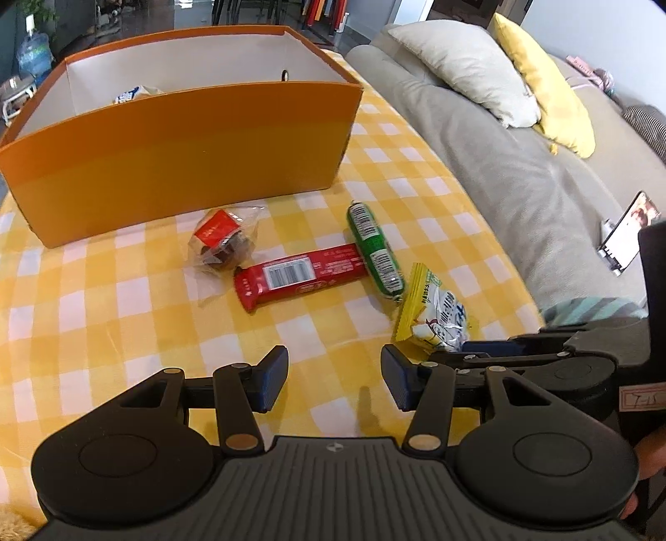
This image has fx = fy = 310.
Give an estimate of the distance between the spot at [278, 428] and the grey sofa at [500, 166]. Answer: ~55.8 cm
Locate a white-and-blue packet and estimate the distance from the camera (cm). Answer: [133, 93], 23.1 cm
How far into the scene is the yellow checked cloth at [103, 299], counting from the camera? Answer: ~18.5 cm
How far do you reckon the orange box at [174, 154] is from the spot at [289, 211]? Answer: ~11.4 cm
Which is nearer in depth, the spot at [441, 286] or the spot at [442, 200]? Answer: The spot at [441, 286]
